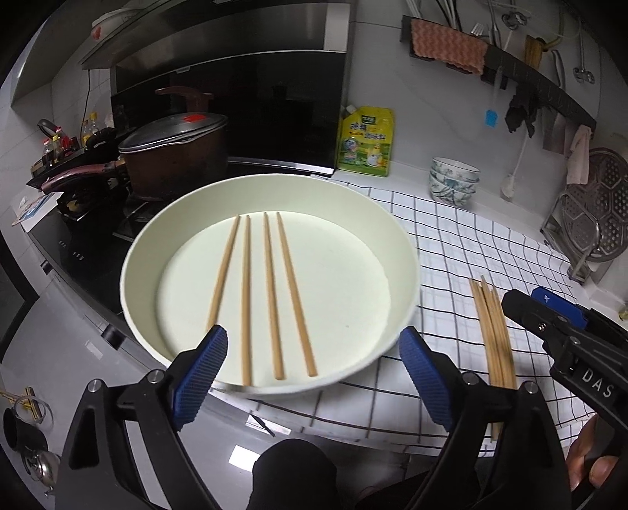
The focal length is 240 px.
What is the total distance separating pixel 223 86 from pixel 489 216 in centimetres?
75.4

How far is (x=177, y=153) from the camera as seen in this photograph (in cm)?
26.4

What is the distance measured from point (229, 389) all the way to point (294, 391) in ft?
0.12

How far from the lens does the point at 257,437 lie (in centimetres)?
69.4

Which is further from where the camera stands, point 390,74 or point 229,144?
point 229,144

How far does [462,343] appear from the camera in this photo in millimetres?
230

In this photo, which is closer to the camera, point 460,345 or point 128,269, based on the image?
point 128,269

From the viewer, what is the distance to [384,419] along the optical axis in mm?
167

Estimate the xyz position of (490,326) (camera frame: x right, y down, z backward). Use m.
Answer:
(0.231, 0.082, -0.244)

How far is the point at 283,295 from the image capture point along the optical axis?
0.24 meters

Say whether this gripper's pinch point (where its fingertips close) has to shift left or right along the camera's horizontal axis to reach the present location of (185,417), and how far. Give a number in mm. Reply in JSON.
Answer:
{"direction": "left", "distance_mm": 44}

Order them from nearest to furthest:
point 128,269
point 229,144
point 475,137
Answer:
point 128,269
point 475,137
point 229,144

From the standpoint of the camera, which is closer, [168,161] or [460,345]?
[460,345]

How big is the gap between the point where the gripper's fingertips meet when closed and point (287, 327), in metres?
0.09

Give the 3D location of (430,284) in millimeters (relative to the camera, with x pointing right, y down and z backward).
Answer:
(158, 28, -298)

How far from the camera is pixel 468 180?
398mm

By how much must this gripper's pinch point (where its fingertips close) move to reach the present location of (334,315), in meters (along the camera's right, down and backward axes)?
(0.020, 0.015, -0.096)

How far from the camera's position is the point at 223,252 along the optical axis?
0.28 metres

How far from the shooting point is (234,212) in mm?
329

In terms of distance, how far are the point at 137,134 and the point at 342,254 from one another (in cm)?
35.3

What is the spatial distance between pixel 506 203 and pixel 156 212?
31.72 inches

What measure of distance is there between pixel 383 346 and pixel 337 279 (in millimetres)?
124

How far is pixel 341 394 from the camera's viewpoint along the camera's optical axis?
0.19 m

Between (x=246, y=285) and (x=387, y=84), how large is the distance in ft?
1.78

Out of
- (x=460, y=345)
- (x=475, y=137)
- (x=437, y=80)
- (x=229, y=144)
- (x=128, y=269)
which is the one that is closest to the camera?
(x=128, y=269)

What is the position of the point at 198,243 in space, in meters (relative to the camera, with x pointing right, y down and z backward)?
(-0.149, -0.026, -0.287)

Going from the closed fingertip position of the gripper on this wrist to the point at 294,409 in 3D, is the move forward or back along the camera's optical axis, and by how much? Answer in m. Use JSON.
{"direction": "forward", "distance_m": 0.042}
